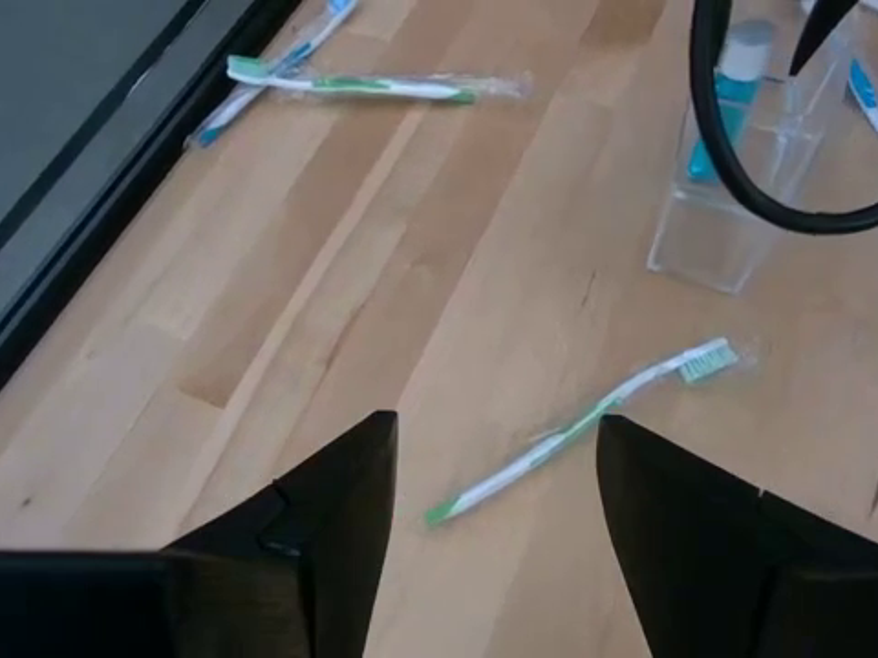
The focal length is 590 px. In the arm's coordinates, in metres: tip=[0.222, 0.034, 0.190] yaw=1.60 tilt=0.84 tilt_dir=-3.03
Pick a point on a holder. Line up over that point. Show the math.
Holder: pixel (703, 236)
Where the gripper would land: (504, 569)
Offset right in the image ~ 0.128 m
Offset up in the image ~ 0.183 m
Image right, in the arm's axes = (cos(yaw), sin(yaw)) = (cos(1.60), sin(1.60)) = (-0.029, 1.000)
Image up, in the arm's axes = (-sin(yaw), cos(yaw)) = (-1.000, -0.029)
Move = offset right * image right + offset up * image up = 0.128 * (-0.029, 1.000) + 0.183 * (-1.000, -0.029) = (-0.187, 0.123) m
Target = tip + move = (0.222, 0.034) + (-0.187, 0.123) = (0.035, 0.157) m
Distance to move = sqrt((-0.187)**2 + 0.123**2) = 0.224 m
Already lined up (within 0.02 m)? 0.224 >= 0.02, so no
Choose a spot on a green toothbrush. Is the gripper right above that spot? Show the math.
Green toothbrush: pixel (582, 430)
Where the gripper would land: (504, 569)
Offset right in the image ~ 0.045 m
Offset up in the image ~ 0.067 m
Image right, in the arm's axes = (cos(yaw), sin(yaw)) = (cos(1.60), sin(1.60)) = (-0.029, 1.000)
Image up, in the arm's axes = (-sin(yaw), cos(yaw)) = (-1.000, -0.029)
Move = offset right * image right + offset up * image up = 0.045 * (-0.029, 1.000) + 0.067 * (-1.000, -0.029) = (-0.068, 0.043) m
Target = tip + move = (0.222, 0.034) + (-0.068, 0.043) = (0.154, 0.077) m
Distance to move = sqrt((-0.068)**2 + 0.043**2) = 0.080 m
Lined up (within 0.02 m)? 0.080 >= 0.02, so no
